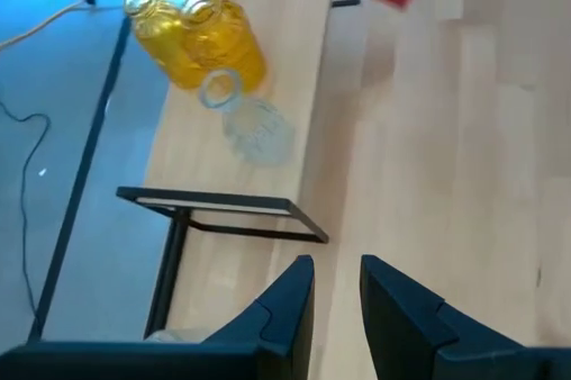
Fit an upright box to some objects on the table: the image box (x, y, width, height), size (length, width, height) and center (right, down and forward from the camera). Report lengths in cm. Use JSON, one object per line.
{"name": "clear glass", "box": [199, 69, 94, 96], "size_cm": [5.1, 4.7, 25.5], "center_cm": [-0.9, -3.6, 41.3]}

